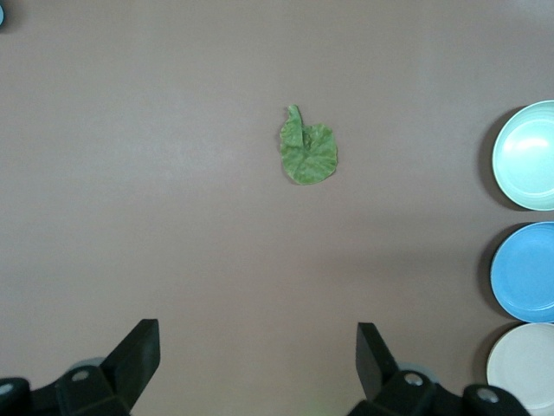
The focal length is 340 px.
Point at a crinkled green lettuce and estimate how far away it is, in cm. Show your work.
Position in the image: (308, 146)
Opposite edges: (280, 144), (335, 144)
Apparent size = 335 - 280 = 55 px
Physical size ≈ 10.2 cm
Depth = focal length × physical size / apparent size = 340 × 10.2 / 55 = 63.1 cm
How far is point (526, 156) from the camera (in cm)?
61.9
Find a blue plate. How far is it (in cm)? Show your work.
Position in the image: (522, 270)
Opposite edges: (522, 228), (522, 320)
Apparent size = 320 - 228 = 92 px
Physical size ≈ 17.9 cm
Depth = focal length × physical size / apparent size = 340 × 17.9 / 92 = 66.2 cm
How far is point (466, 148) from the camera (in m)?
0.628
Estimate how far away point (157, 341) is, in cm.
14.9
